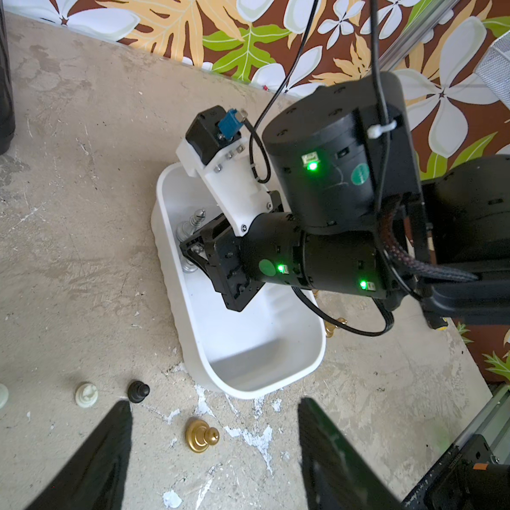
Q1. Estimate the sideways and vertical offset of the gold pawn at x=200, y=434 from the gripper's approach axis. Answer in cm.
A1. 1.7 centimeters to the left; 17.5 centimeters down

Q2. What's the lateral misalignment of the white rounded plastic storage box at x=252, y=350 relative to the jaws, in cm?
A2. 4.0 centimeters to the right

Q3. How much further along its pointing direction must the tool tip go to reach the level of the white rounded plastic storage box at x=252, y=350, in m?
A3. 0.196 meters

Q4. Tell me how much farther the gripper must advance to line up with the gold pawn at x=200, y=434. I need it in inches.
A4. 4.1 inches

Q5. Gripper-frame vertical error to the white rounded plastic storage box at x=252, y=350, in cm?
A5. 16.6 centimeters down

